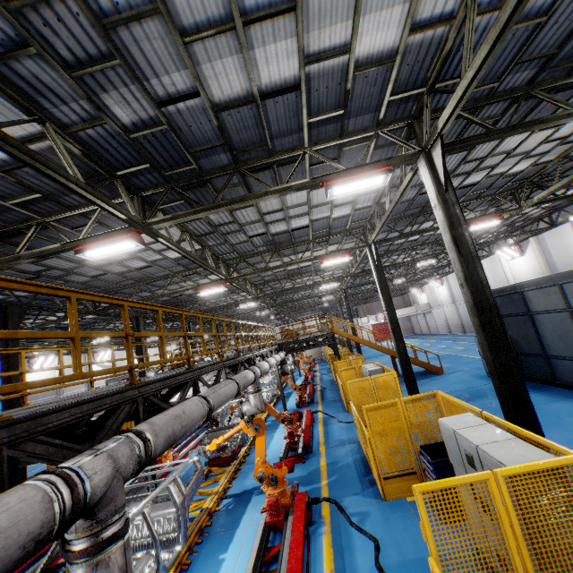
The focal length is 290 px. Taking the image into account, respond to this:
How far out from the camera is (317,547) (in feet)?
19.9

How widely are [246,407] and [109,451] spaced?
6836 mm

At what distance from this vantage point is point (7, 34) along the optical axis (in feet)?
12.9

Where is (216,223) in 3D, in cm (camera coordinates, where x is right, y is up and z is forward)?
(-267, 240, 1088)

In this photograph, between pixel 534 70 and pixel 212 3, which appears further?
pixel 534 70

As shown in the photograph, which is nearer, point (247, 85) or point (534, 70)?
point (247, 85)

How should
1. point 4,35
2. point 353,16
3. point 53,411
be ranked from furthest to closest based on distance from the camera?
point 353,16 > point 4,35 > point 53,411

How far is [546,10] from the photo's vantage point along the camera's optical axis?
211 inches

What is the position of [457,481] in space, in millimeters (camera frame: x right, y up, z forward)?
(2086, -2382, 3504)

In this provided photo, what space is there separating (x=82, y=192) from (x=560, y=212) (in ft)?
92.1

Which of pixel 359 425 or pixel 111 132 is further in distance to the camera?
pixel 359 425

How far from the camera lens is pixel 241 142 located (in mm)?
6961

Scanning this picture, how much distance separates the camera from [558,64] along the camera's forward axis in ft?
22.1

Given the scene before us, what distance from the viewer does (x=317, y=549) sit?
6.01 metres

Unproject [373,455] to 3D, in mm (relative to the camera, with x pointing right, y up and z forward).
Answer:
(2222, -4296, 7293)

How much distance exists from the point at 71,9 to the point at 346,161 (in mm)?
6840

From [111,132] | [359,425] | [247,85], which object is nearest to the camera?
[247,85]

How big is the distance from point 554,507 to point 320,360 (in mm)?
43544

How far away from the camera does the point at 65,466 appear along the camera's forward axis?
2490 millimetres

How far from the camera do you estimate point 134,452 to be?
3113 mm

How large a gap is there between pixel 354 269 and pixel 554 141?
37.9 ft

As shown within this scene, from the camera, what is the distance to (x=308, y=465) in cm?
1000

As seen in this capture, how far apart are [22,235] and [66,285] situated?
571 centimetres
